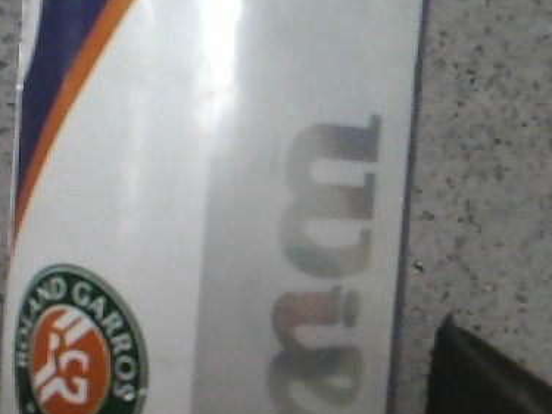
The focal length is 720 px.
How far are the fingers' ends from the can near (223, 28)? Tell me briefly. 5.7 centimetres in a straight line.
